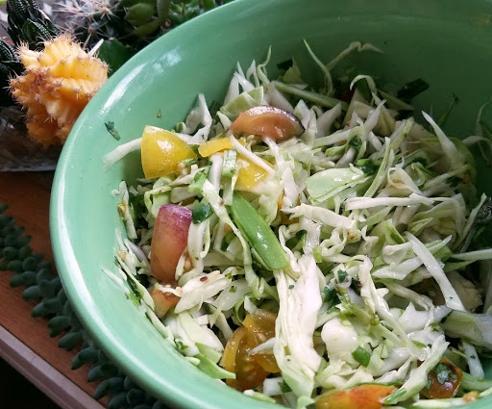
The real width of the red tomato wedge located at 169,241 is roughly 0.6 inches.
The real width of the sliced tomato located at 268,123 is roughly 0.6 inches.
The real width of the yellow cactus located at 56,87 is roughly 1.6 inches.
